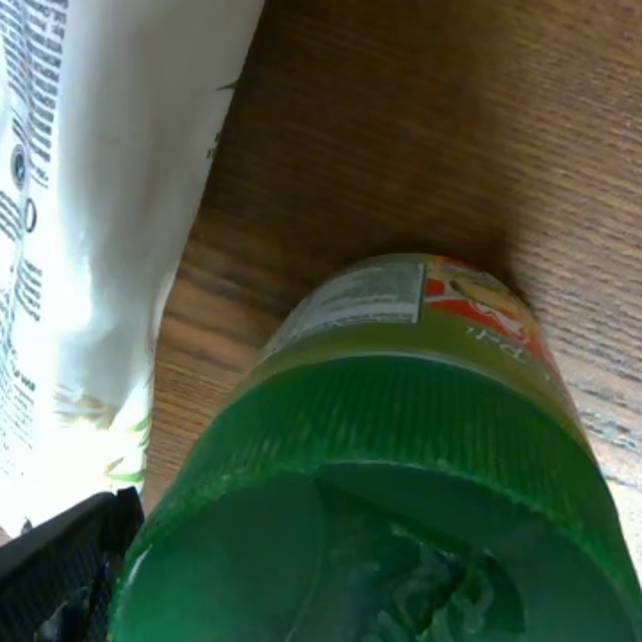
how much do i slide the jaws over and up or down so they're lined up on the green-lidded jar @ (407, 444)
Options: right: 0 cm, then up: 4 cm | right: 0 cm, then down: 4 cm
Answer: right: 0 cm, then up: 4 cm
distance camera the green-lidded jar @ (407, 444)
Options: 4 cm | 9 cm | 6 cm
Answer: 6 cm
